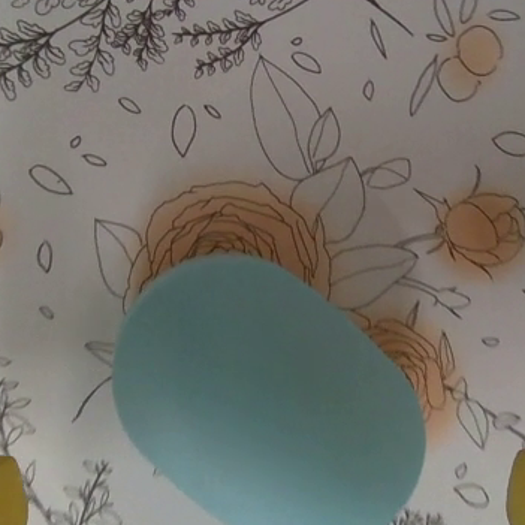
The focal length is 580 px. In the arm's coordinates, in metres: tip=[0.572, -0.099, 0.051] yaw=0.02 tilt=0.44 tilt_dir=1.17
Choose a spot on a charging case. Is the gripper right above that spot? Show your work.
Charging case: pixel (269, 407)
Where the gripper would land: (266, 478)
Offset right in the image ≈ 0.000 m
Offset up in the image ≈ 0.012 m
Image right, in the arm's axes = (cos(yaw), sin(yaw)) = (cos(0.02), sin(0.02)) = (1.000, 0.020)
Image up, in the arm's axes = (-sin(yaw), cos(yaw)) = (-0.020, 1.000)
Move = offset right · image right + offset up · image up = 0.000 · (1.000, 0.020) + 0.012 · (-0.020, 1.000) = (0.000, 0.012) m
Goal = tip + move = (0.572, -0.099) + (0.000, 0.012) = (0.572, -0.087) m
Length of the move = √(0.000² + 0.012²) = 0.012 m
Lined up (within 0.02 m)? 0.012 < 0.02, so yes
